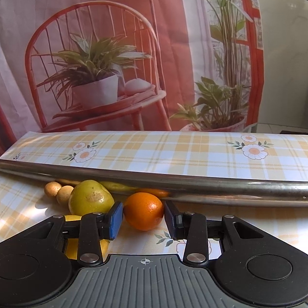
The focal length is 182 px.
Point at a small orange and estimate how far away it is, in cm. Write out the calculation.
Pixel: (144, 211)
Endpoints: (143, 191), (143, 231)
Size in the image = 231 - 191 = 40 px
Physical size: about 3.6 cm
Depth = focal length * physical size / size in the image = 182 * 3.6 / 40 = 16.4 cm
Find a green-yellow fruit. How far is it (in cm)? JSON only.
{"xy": [90, 198], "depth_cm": 16.3}
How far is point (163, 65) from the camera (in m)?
0.52
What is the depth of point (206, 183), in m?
0.16
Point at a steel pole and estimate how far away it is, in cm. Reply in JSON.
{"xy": [176, 184], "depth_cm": 17.2}
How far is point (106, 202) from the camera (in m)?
0.17
